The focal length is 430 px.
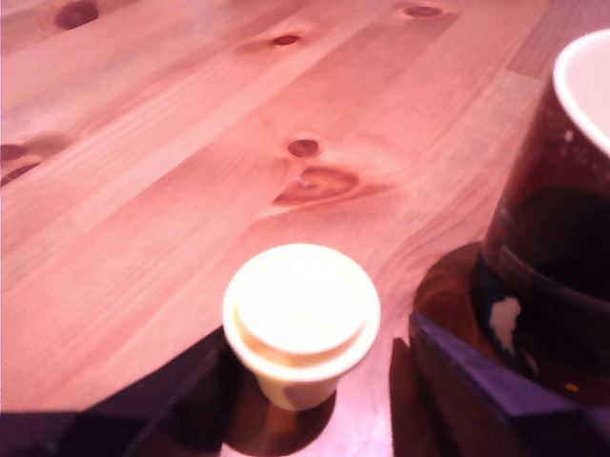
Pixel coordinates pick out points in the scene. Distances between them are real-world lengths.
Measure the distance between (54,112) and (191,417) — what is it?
0.177 m

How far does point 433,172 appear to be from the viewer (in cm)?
19.2

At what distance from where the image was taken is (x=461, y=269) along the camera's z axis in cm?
15.7

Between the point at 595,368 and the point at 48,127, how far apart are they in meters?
0.226

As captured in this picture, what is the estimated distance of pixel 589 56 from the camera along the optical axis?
0.110 m

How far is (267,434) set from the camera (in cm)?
11.7

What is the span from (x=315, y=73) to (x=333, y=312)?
0.185 metres

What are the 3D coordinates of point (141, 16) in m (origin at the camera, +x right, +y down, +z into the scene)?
(-0.104, -0.137, 0.280)

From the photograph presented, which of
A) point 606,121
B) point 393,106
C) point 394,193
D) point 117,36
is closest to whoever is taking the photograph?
point 606,121

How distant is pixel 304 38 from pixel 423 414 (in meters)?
0.229

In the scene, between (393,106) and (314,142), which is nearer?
(314,142)

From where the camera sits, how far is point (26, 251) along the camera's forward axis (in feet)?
0.501

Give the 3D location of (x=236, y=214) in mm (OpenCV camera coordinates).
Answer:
(-26, -5, 169)

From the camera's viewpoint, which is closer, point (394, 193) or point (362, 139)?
point (394, 193)

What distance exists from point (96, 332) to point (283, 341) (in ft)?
0.251

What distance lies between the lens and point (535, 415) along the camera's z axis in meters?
0.070

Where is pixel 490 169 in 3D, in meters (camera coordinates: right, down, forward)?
(0.083, -0.026, 0.195)

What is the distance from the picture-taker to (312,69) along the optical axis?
0.247 meters

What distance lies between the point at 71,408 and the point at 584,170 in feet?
0.450

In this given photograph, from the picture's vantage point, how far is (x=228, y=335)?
93 millimetres

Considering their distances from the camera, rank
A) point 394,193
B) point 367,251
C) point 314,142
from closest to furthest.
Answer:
point 367,251
point 394,193
point 314,142

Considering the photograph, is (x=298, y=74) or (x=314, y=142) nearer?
(x=314, y=142)

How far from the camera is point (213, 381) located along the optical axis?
104mm
